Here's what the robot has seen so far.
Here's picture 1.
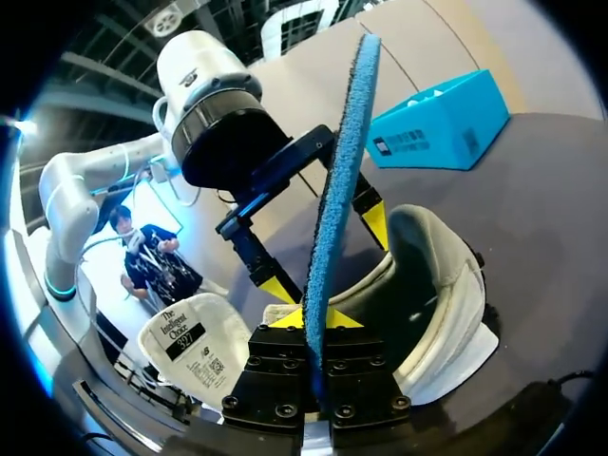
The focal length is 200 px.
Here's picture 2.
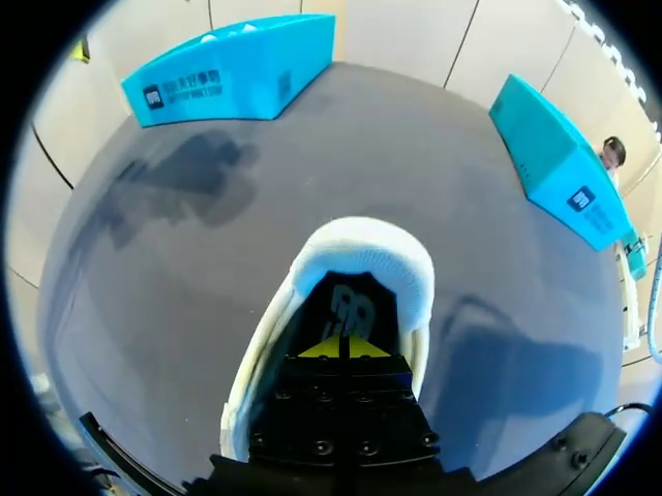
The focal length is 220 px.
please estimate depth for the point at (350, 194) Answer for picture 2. 0.21 m.
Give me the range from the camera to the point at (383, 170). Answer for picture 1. 0.54 m.
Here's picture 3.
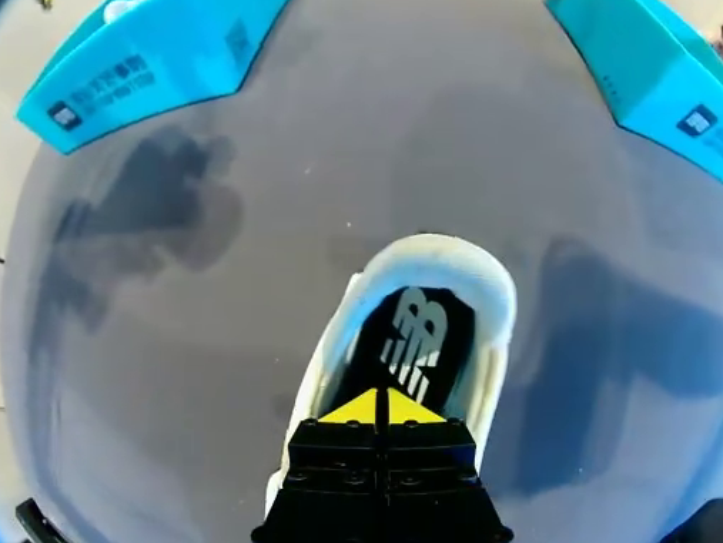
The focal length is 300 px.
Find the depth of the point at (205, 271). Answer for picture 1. 1.70 m.
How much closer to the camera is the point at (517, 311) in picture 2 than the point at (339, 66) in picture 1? 1.13 m.
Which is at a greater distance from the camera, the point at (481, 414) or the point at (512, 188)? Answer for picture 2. The point at (512, 188).
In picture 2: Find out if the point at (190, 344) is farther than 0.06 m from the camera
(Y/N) Y.
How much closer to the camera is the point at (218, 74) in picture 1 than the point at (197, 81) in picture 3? 0.10 m.
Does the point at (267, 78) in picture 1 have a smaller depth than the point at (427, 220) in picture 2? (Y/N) N.
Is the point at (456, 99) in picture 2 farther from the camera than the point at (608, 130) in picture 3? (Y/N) Y.
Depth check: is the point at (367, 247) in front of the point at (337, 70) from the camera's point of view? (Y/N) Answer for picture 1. Y.
